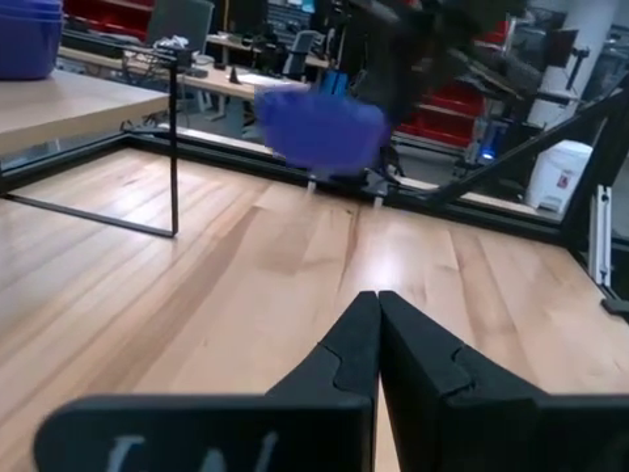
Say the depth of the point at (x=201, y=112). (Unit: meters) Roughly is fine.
2.62 meters
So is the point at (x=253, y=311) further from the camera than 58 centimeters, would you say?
No
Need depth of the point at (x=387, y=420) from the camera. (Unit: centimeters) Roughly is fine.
29 centimeters
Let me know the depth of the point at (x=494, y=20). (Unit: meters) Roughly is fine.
0.28 meters
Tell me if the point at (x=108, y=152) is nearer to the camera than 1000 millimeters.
Yes
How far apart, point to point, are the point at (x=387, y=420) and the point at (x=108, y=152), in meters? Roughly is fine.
0.59 meters
